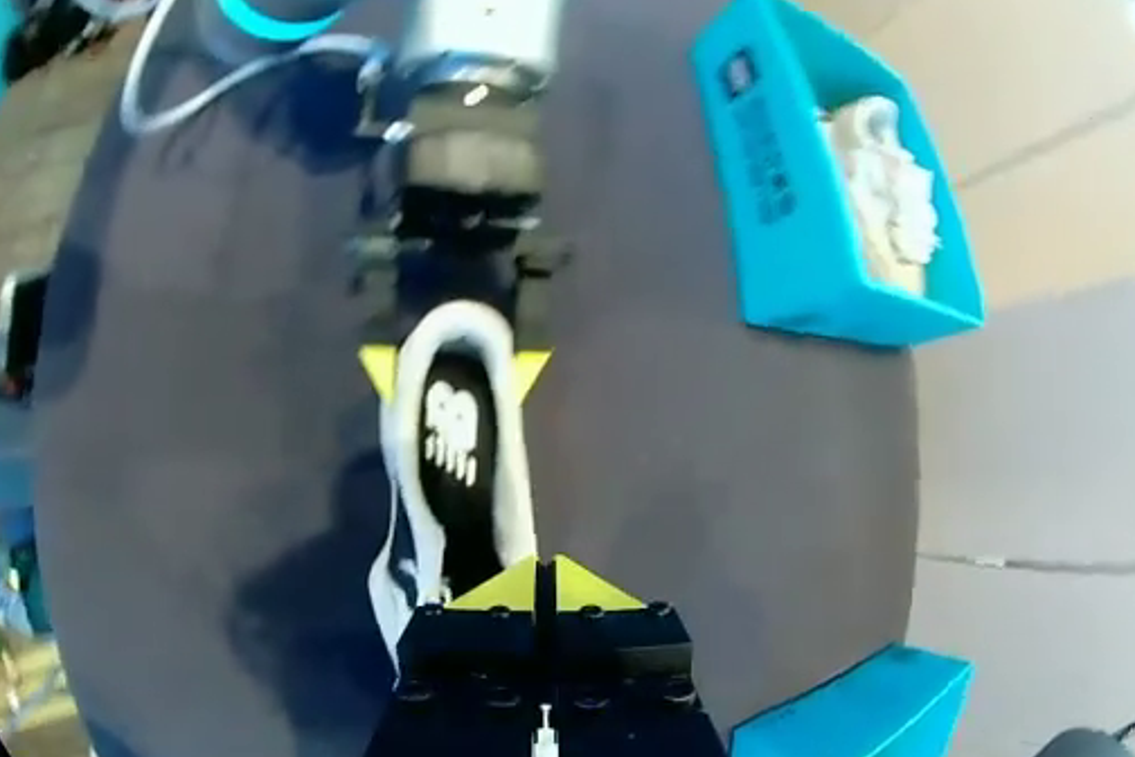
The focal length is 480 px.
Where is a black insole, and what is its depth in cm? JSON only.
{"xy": [458, 404], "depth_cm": 24.4}
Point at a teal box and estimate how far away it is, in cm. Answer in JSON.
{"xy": [773, 68], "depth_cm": 33.8}
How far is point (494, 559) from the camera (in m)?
0.235
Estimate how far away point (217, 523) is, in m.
0.265
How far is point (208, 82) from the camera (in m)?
0.293
